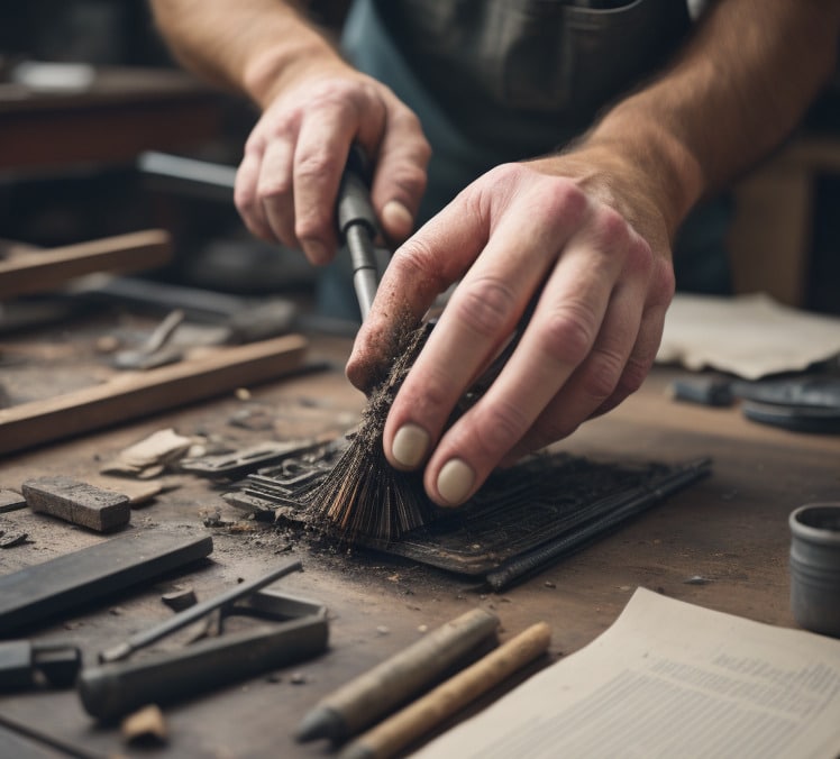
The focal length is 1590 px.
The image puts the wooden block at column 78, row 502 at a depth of 0.751 metres.
